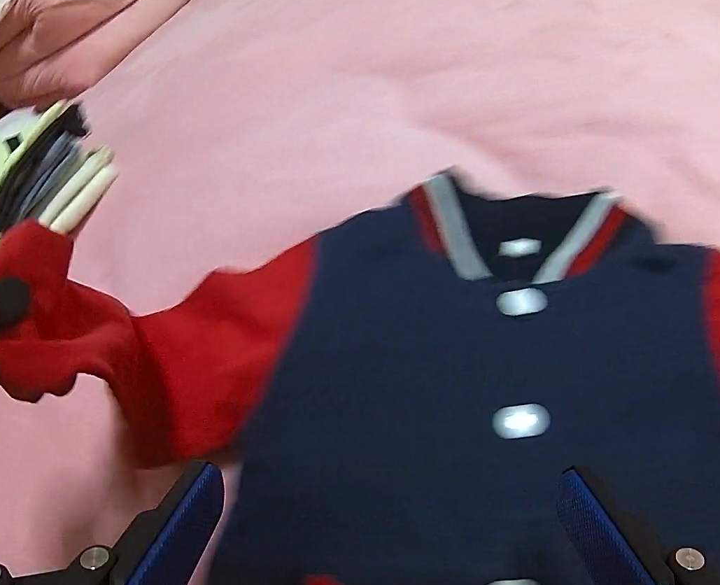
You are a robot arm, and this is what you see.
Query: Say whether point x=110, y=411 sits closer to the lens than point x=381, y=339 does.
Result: nope
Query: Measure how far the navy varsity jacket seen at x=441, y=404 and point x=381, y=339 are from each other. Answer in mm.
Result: Roughly 57 mm in a straight line.
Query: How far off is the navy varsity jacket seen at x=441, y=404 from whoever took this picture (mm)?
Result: Its depth is about 232 mm.
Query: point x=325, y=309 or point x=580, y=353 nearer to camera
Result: Going with point x=580, y=353.
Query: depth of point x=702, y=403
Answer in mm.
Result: Looks like 186 mm.
